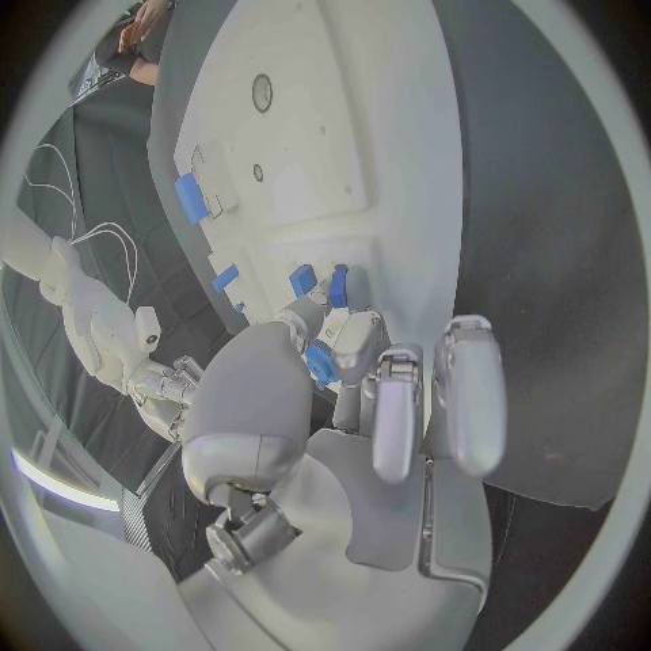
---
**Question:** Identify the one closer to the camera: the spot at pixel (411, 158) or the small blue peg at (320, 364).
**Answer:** The spot at pixel (411, 158)

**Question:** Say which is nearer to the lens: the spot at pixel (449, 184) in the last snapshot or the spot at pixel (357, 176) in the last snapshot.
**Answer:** The spot at pixel (449, 184) in the last snapshot

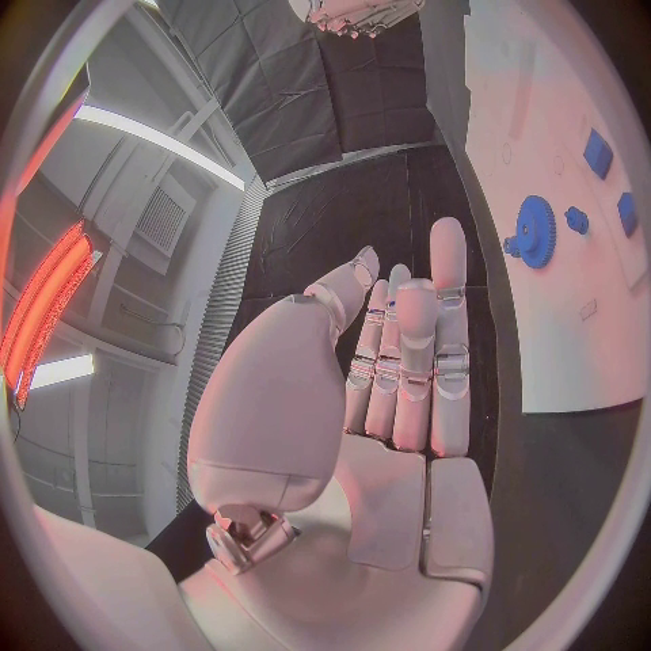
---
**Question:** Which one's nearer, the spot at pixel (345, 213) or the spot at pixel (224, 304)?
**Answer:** The spot at pixel (345, 213)

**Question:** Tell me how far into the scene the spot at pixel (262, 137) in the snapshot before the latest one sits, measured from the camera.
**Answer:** 0.103 m

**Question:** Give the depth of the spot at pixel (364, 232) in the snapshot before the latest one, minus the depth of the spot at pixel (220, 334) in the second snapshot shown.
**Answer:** -0.968 m

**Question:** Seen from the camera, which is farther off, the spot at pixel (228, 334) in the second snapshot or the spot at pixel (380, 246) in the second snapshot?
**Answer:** The spot at pixel (228, 334) in the second snapshot

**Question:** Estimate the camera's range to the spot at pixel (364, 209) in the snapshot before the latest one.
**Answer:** 0.098 m

